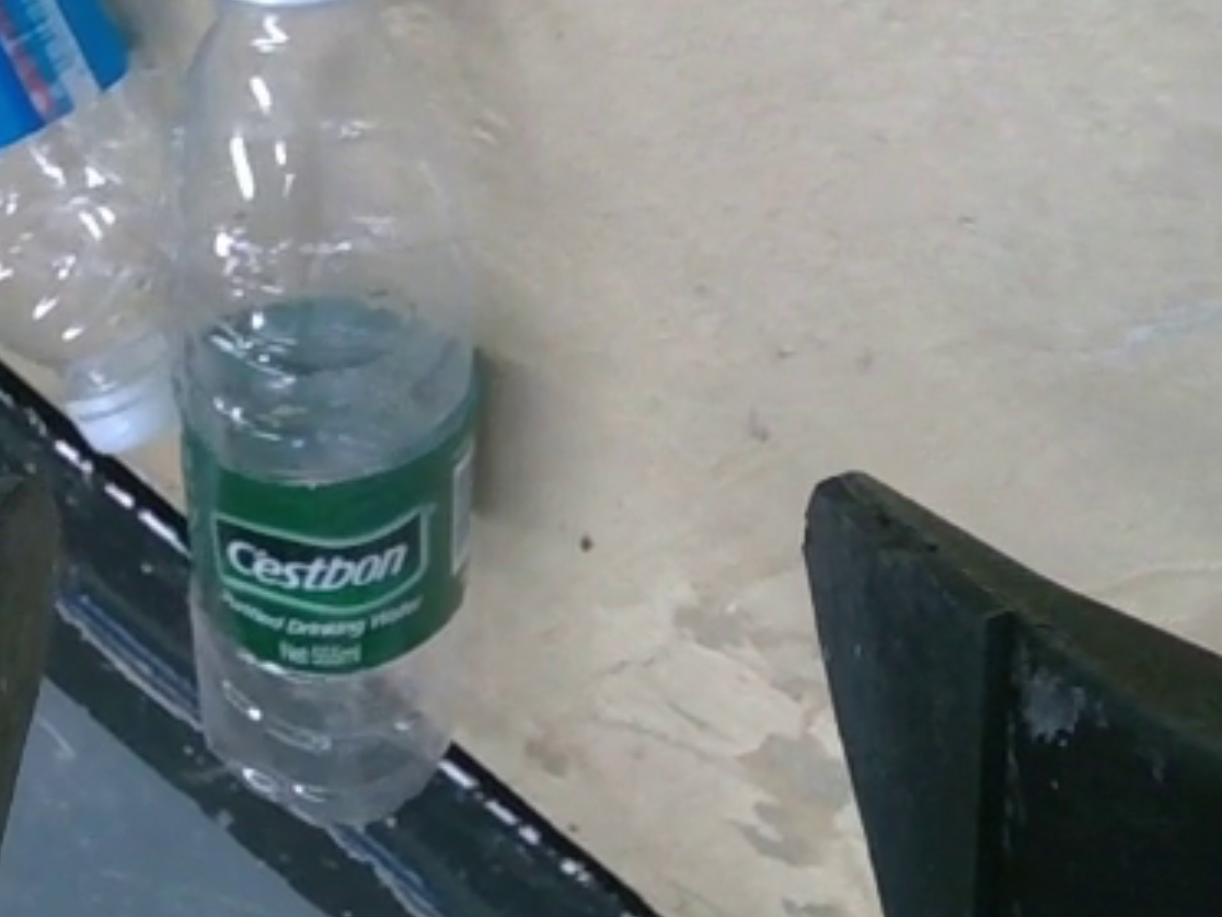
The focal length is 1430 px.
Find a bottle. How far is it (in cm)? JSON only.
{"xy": [326, 277], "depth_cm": 26.3}
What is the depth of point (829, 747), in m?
0.329
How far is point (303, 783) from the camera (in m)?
0.334
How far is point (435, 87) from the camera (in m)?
0.286
